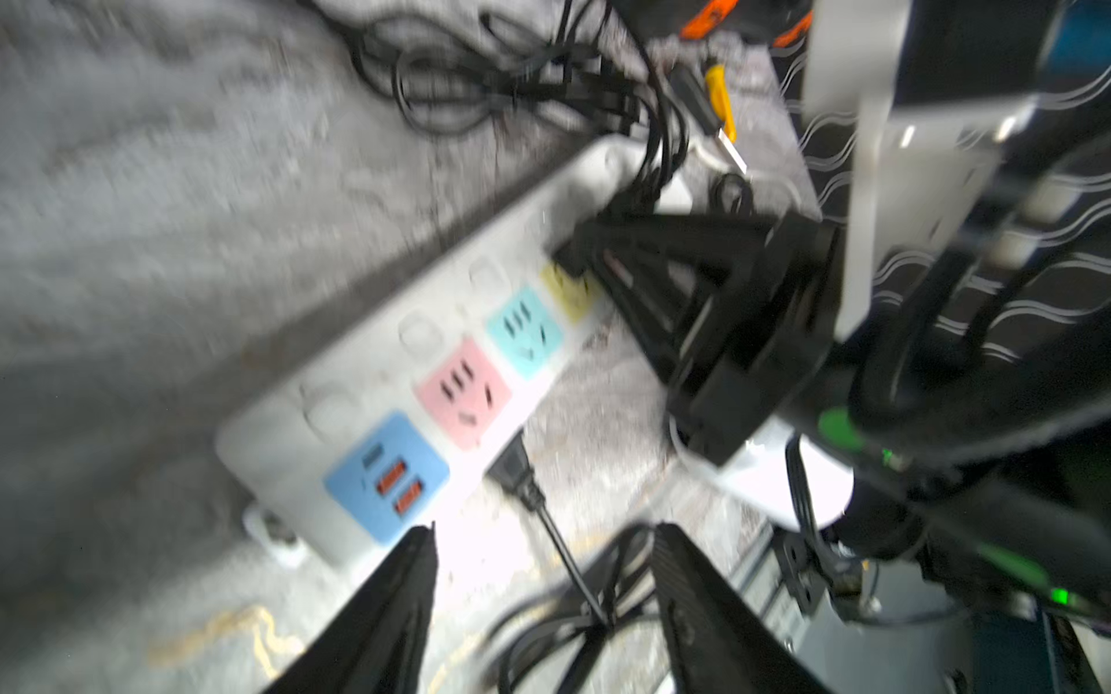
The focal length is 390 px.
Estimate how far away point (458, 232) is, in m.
0.213
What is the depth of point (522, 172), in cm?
24.6
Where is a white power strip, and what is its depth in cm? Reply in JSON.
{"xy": [364, 449], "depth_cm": 14.2}
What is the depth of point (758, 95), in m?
0.475
